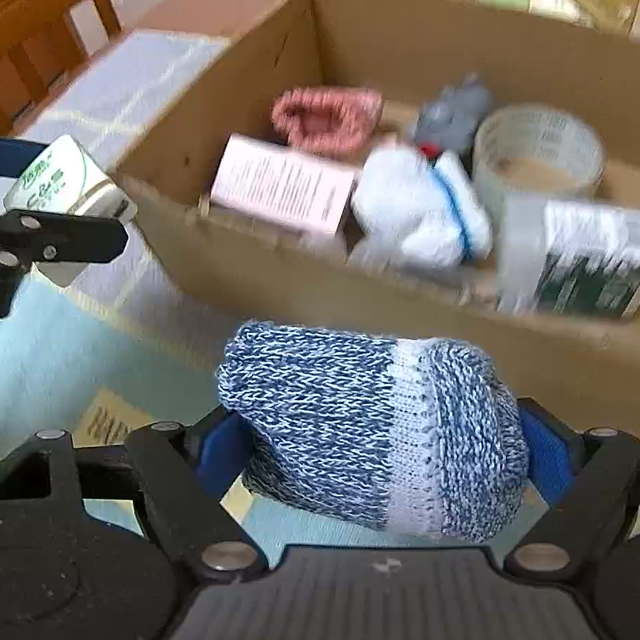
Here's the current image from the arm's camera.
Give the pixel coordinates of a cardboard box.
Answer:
column 548, row 355
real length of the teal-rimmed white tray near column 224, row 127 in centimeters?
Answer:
not visible
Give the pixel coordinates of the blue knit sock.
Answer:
column 370, row 426
